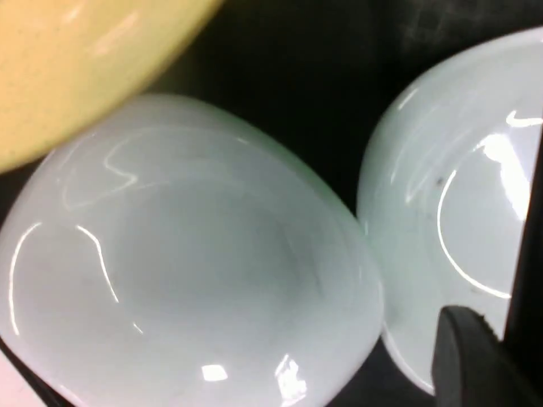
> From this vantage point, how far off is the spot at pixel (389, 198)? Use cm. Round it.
17
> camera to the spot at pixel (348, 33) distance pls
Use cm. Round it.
17
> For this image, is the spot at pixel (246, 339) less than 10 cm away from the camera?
no
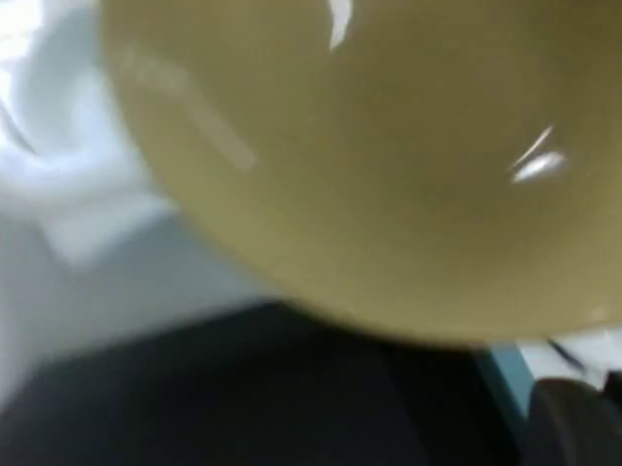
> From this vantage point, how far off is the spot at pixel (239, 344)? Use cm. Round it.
51
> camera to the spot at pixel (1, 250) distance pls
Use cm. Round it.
51
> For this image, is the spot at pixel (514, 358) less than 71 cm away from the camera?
yes
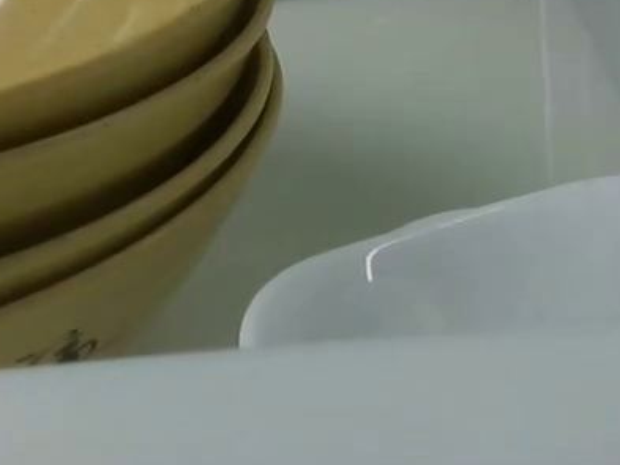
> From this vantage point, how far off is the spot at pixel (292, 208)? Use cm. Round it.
47
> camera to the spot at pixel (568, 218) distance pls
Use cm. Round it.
30
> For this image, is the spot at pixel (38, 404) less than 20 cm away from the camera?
yes
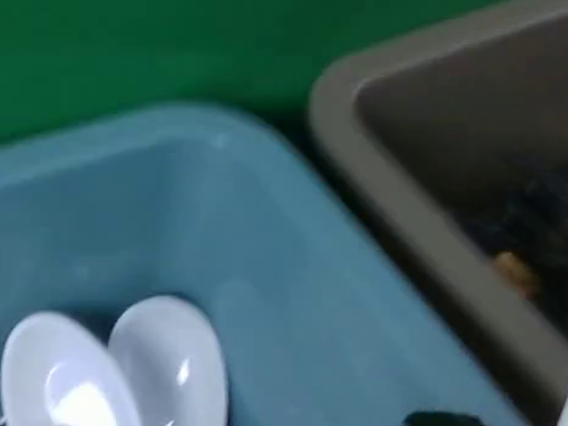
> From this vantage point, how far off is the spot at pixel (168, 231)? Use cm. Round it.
33
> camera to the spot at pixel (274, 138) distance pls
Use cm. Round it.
31
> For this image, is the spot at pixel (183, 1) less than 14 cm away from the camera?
no
